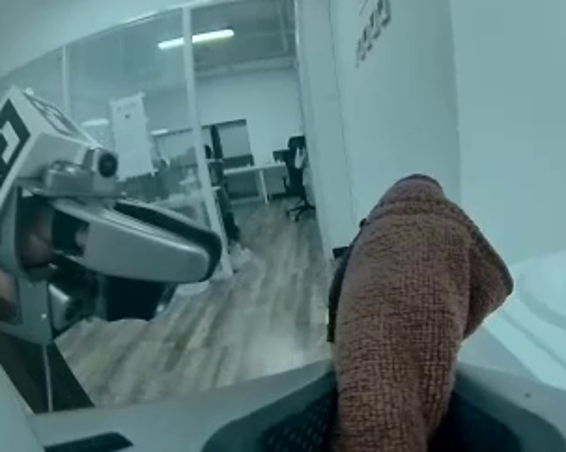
**What's the as-the-crow-flies distance from the brown cloth located at (x=415, y=292) to pixel (x=488, y=307) in centimetres?**
4.3cm

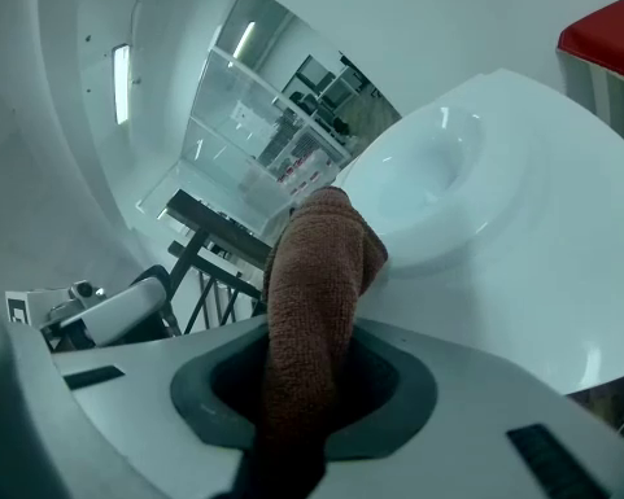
**What's the as-the-crow-flies distance from the brown cloth located at (x=319, y=275) to pixel (x=357, y=147) in centimetres?**
282.7cm

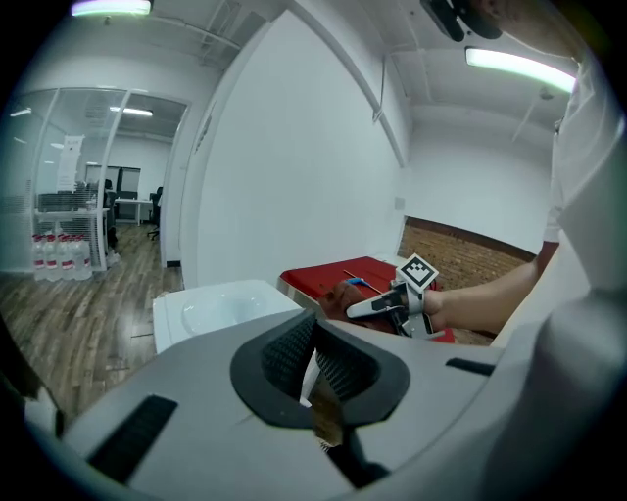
**What's the as-the-crow-flies distance from pixel (x=217, y=148) to the dispenser located at (x=220, y=308) in centimetres?**
46.4cm

